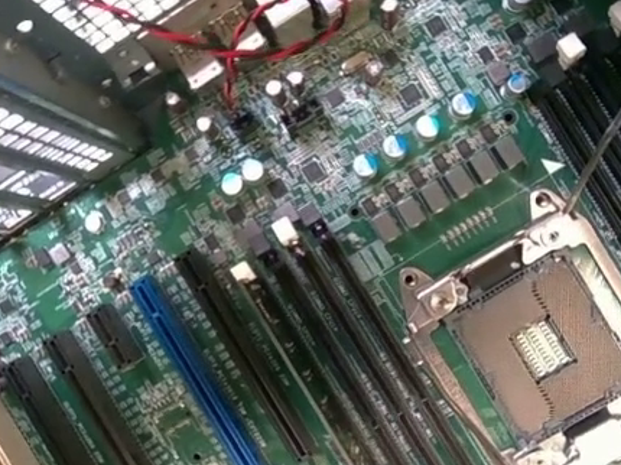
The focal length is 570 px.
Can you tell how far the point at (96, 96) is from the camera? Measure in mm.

Approximately 197 mm

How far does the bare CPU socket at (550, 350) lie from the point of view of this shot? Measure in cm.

Approximately 21.1 cm

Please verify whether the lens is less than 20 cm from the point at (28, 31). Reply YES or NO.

YES

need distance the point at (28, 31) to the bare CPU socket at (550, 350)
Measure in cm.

Approximately 20.1 cm

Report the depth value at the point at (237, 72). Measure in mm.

Approximately 221 mm

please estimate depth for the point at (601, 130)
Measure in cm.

Approximately 20.8 cm

